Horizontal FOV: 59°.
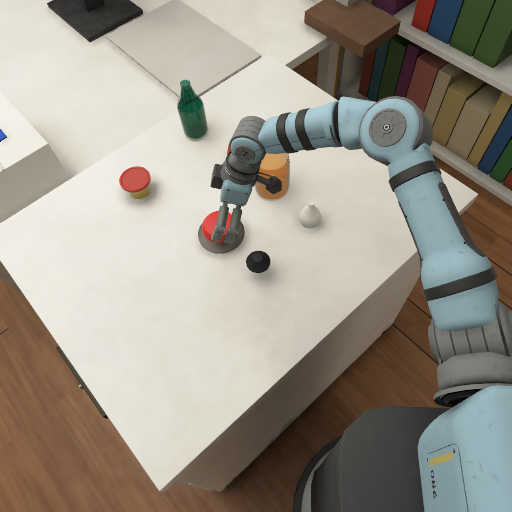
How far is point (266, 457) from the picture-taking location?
5.563ft

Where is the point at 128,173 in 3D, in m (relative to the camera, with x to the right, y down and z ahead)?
(-0.332, -0.215, 1.169)

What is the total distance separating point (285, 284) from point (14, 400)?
144.3 centimetres

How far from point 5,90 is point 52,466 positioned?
142.9cm

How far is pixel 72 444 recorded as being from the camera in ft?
5.766

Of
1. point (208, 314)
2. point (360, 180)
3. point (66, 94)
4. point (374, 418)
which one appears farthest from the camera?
point (66, 94)

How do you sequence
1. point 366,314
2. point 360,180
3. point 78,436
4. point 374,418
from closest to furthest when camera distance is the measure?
point 374,418, point 360,180, point 366,314, point 78,436

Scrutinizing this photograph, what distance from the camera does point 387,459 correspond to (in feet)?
2.233

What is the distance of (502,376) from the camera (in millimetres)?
508

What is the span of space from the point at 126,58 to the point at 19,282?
103.7cm

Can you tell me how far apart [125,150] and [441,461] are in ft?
3.588

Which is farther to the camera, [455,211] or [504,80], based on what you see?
[504,80]

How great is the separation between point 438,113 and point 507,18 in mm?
550

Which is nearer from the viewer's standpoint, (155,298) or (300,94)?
(155,298)

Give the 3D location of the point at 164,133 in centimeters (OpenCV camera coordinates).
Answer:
(-26.5, -35.5, 130.1)

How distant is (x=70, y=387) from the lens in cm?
186.9

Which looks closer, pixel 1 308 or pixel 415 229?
pixel 415 229

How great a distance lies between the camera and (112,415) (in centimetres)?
91.6

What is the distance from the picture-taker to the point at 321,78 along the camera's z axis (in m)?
2.030

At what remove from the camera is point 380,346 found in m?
1.881

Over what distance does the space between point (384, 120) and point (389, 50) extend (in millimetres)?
1848

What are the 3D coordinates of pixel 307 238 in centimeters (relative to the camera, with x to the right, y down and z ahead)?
(12.6, -4.3, 109.8)

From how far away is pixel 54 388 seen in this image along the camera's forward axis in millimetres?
1871
